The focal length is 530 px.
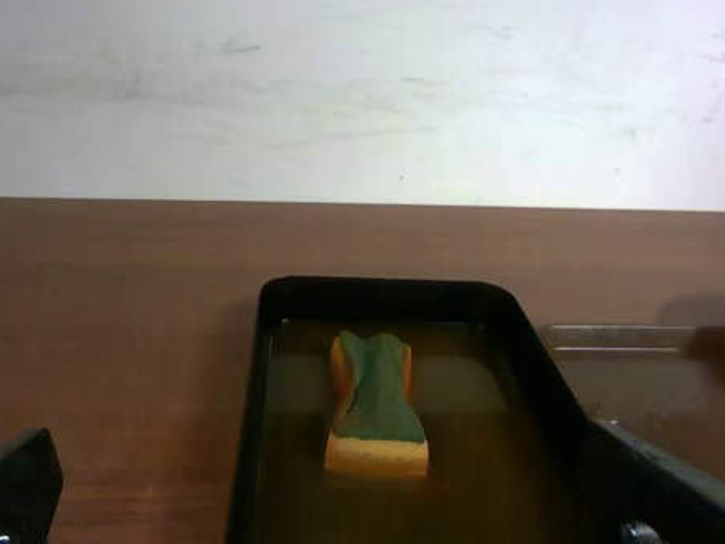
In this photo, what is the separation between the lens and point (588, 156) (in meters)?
0.649

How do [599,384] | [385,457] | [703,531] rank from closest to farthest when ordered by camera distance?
[703,531]
[385,457]
[599,384]

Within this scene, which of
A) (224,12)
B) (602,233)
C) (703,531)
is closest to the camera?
(703,531)

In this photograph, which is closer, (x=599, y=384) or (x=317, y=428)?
(x=317, y=428)

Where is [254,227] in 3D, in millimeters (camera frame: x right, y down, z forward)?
(-117, -48, 561)

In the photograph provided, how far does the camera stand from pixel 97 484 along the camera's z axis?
0.887ft

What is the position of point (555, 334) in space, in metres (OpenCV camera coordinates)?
(0.152, 0.049, 0.429)

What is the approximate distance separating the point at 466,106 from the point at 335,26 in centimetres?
17.0

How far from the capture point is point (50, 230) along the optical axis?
0.512 m

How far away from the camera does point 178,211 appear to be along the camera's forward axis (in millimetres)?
577

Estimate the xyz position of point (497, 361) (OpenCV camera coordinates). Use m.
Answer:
(0.098, 0.066, 0.396)

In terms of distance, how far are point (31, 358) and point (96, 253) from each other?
0.517ft

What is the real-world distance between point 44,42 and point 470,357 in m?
0.512

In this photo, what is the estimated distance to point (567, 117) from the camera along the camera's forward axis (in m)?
0.621

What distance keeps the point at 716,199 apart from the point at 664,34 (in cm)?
23.7

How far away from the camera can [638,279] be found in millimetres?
534

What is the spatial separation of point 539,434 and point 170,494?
0.730 ft

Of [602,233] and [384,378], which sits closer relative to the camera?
[384,378]

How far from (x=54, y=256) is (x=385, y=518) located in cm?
38.5

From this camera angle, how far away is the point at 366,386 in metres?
0.318

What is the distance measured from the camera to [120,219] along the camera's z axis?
548 millimetres

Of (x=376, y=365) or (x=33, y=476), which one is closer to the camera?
(x=33, y=476)

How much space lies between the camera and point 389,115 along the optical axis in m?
0.592
